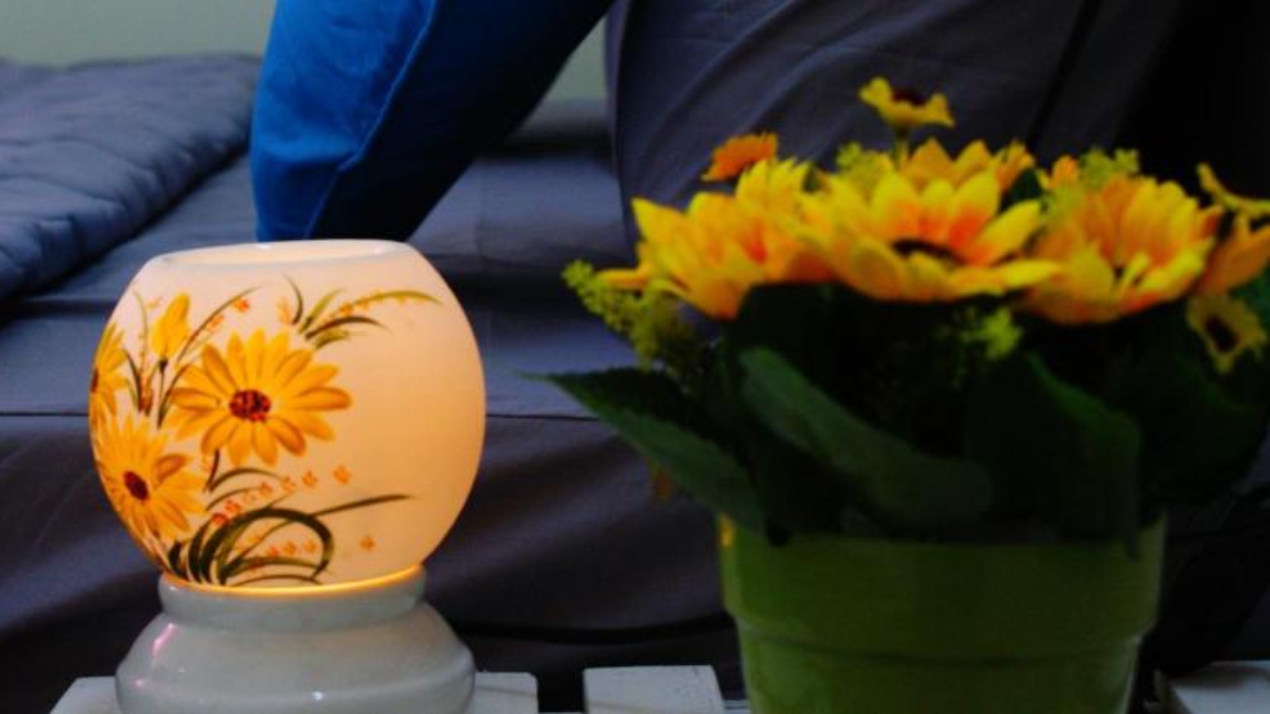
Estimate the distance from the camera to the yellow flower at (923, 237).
0.751 m

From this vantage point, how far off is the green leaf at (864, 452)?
0.743 m

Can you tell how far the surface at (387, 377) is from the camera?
0.908 m

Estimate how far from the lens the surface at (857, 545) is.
0.768 m

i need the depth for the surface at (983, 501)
0.749 m

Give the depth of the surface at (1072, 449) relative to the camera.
0.741 m

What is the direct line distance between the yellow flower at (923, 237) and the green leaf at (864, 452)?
0.056 m

